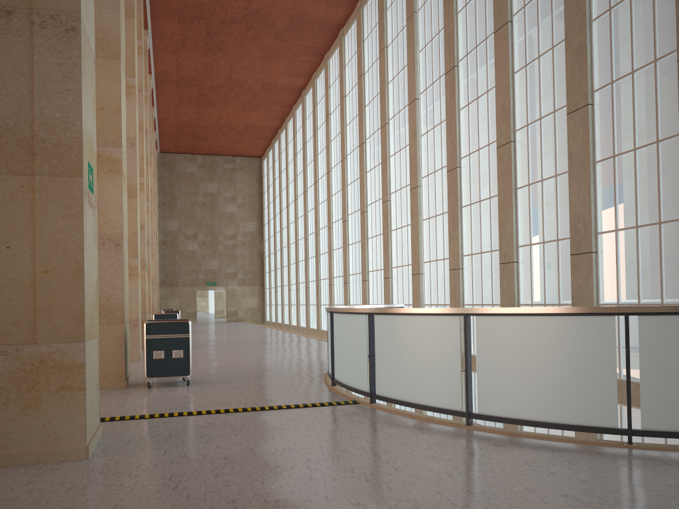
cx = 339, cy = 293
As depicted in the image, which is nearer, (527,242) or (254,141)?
(527,242)

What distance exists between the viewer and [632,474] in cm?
622

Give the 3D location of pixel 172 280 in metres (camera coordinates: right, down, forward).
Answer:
(-16.93, -1.25, 59.57)

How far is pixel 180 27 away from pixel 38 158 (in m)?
29.1

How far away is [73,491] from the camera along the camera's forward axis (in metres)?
6.03

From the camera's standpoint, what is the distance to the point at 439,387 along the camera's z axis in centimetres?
916

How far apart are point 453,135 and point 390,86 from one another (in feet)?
24.3

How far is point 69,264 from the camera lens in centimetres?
730

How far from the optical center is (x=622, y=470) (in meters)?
6.39

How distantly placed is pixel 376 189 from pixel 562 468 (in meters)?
23.0

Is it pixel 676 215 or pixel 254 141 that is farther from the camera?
pixel 254 141

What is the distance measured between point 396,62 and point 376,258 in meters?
8.92

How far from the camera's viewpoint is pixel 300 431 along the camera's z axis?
865cm

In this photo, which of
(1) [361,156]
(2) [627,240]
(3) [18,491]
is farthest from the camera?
(1) [361,156]

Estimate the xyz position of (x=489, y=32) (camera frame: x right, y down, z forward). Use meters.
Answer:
(4.69, -8.12, 18.32)

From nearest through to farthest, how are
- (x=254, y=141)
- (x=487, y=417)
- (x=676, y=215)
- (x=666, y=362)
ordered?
(x=666, y=362) < (x=487, y=417) < (x=676, y=215) < (x=254, y=141)

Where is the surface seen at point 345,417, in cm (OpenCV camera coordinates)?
(9, 204, 957)

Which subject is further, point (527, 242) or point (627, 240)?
point (527, 242)

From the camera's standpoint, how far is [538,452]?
23.6 ft

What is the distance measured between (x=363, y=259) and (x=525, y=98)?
47.9ft

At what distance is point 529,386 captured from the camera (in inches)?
319

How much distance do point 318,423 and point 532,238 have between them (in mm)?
9780

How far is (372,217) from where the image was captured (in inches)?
1143
